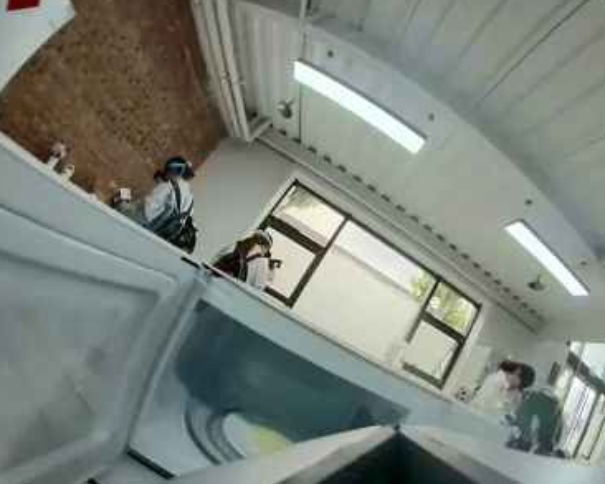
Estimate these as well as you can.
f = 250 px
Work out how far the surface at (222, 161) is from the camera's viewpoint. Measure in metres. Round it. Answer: about 3.2 m
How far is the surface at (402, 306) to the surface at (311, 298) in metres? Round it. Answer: about 1.2 m
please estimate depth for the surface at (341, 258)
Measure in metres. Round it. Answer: about 3.1 m
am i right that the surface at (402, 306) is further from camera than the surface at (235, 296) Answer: yes
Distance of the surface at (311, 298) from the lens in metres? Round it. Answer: about 2.9 m
